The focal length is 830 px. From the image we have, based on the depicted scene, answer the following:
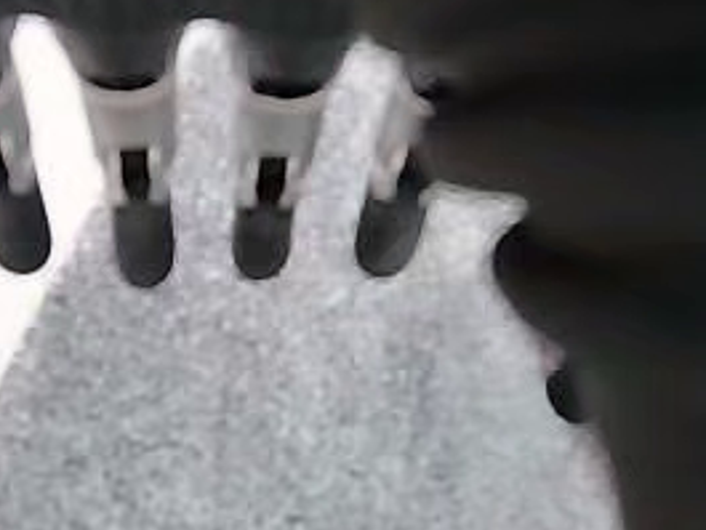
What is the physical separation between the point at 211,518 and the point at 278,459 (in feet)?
0.236

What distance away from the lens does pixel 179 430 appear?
628mm

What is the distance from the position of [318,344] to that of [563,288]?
0.633 meters

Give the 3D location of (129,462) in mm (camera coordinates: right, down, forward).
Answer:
(-170, 149, 606)

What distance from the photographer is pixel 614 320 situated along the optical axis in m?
0.060

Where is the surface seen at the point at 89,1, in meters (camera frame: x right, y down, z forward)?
(-0.027, -0.026, 0.088)

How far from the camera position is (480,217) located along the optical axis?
79.7 cm

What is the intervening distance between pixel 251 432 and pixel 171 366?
0.086 m

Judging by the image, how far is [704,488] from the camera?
6.4 cm

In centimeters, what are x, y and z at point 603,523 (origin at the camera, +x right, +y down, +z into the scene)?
(20.3, 21.0, 67.8)

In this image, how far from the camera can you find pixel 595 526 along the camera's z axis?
67.5 centimetres

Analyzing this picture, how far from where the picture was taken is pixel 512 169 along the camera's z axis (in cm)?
6.6

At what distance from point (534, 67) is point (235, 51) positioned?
0.061 metres

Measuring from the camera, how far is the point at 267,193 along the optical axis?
0.155 metres

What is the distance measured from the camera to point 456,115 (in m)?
0.071

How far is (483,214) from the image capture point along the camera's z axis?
0.799 metres
